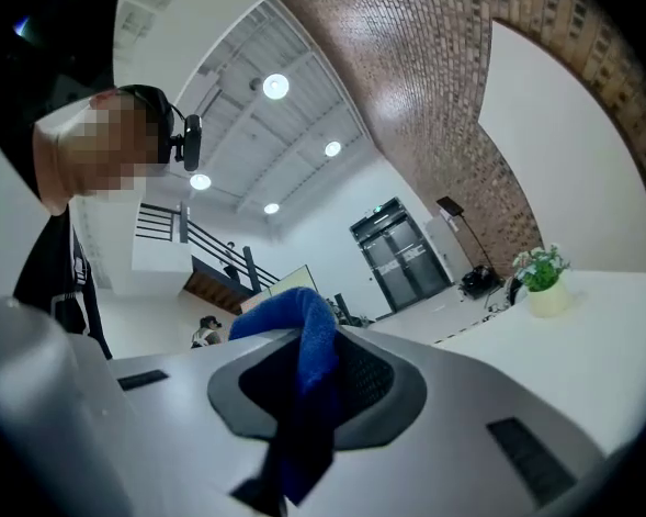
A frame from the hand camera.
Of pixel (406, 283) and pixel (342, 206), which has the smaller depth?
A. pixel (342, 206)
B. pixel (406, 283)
B.
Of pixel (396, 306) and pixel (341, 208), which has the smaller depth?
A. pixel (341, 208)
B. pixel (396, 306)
B.
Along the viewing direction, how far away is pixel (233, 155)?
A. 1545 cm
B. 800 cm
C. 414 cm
C.
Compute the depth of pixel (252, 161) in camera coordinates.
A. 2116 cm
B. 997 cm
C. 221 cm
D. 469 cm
D.
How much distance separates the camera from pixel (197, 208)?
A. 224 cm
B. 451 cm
B.
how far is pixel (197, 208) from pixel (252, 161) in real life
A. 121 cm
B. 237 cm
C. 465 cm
B.
